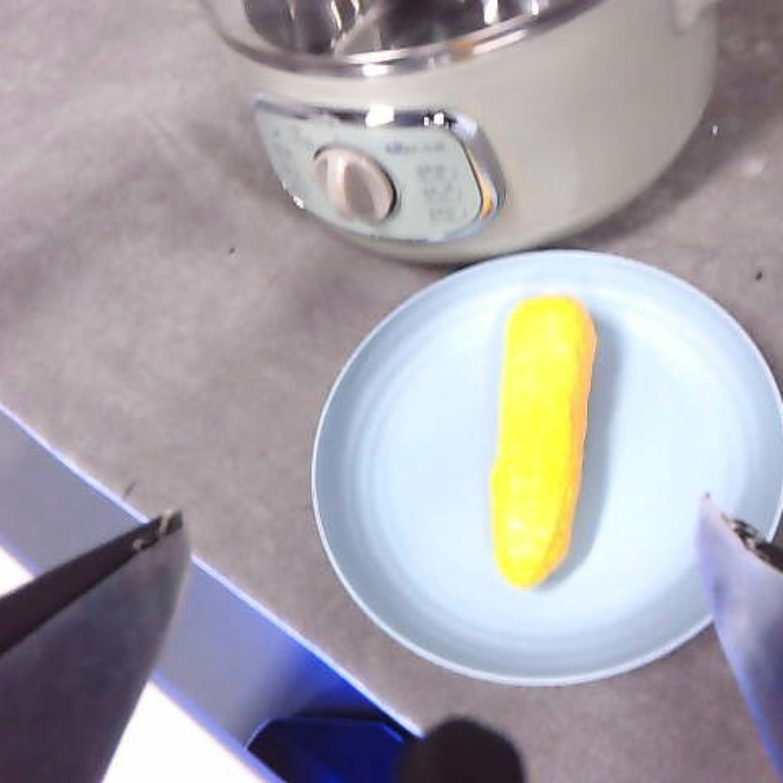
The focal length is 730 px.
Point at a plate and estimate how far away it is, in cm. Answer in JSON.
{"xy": [681, 424], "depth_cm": 32.0}
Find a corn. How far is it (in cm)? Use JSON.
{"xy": [548, 431], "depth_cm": 30.0}
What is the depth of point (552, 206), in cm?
34.3
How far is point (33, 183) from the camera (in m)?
0.537
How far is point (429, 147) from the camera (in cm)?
30.4
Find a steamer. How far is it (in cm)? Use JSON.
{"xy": [599, 115], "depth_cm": 31.4}
